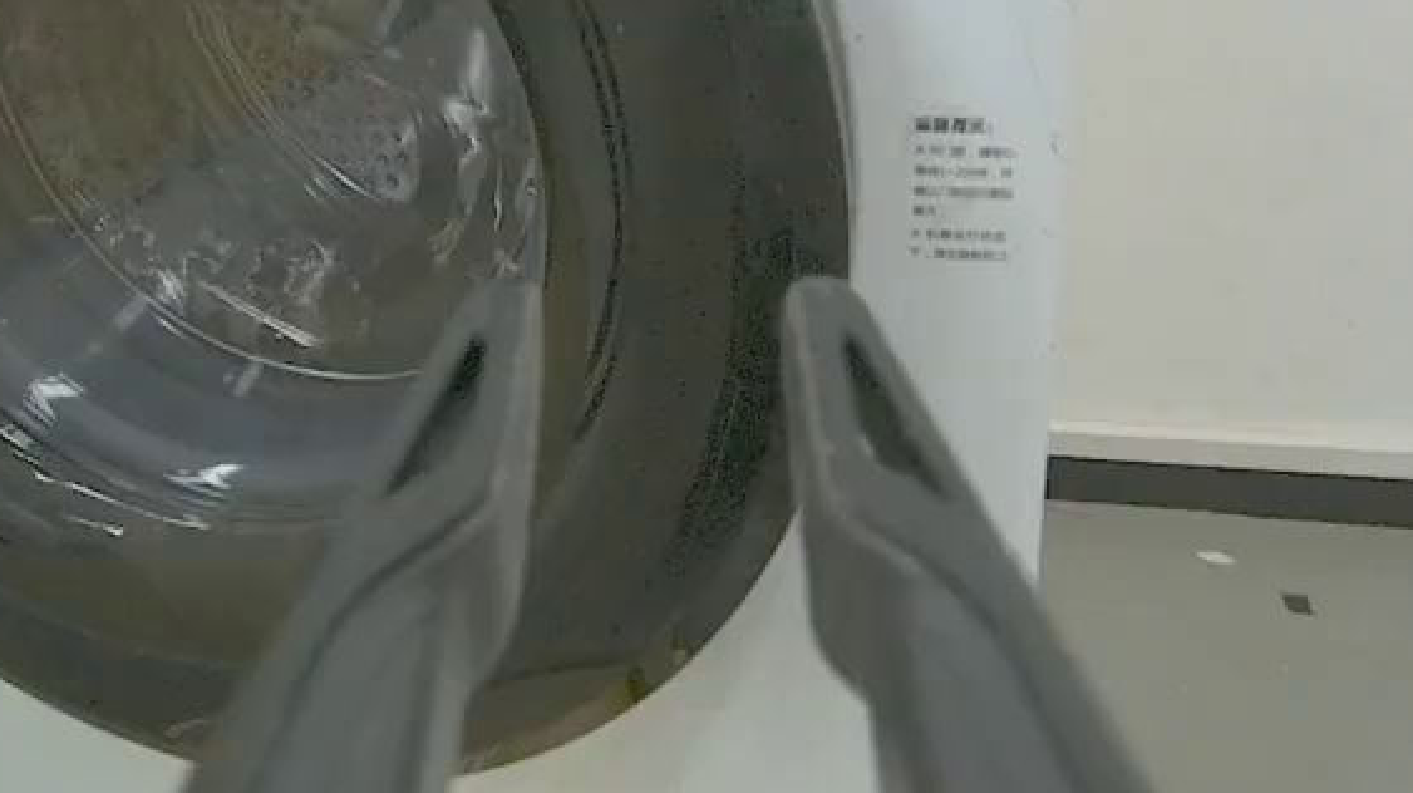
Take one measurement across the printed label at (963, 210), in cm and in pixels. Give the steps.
True span ≈ 4.5 cm
Edges: (963, 116), (963, 262)
Span in pixels = 262 − 116 = 146 px
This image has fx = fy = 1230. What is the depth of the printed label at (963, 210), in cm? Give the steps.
Depth = focal length × true span / span in pixels = 1230 × 4.5 / 146 = 37.9 cm
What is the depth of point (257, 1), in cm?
45.1
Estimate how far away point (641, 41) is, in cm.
34.0
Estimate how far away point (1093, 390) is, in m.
0.934
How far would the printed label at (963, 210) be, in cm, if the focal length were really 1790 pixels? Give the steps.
Depth = focal length × true span / span in pixels = 1790 × 4.5 / 146 = 55.2 cm
